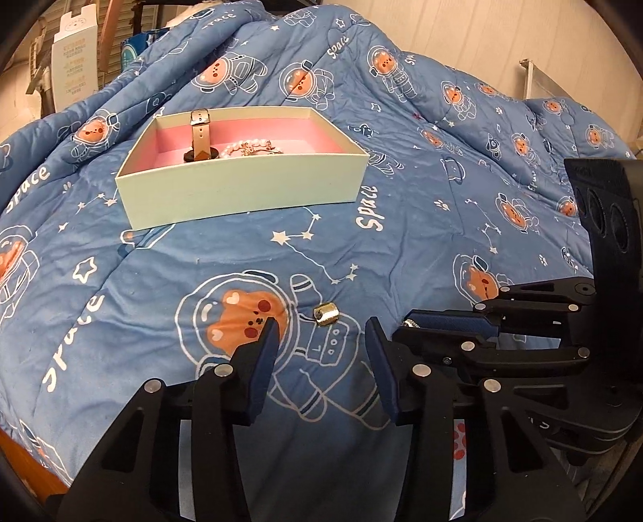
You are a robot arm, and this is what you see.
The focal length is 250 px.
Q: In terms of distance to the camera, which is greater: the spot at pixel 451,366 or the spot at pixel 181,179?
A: spot at pixel 181,179
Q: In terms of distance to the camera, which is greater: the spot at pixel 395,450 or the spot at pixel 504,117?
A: spot at pixel 504,117
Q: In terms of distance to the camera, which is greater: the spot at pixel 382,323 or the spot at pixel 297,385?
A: spot at pixel 382,323
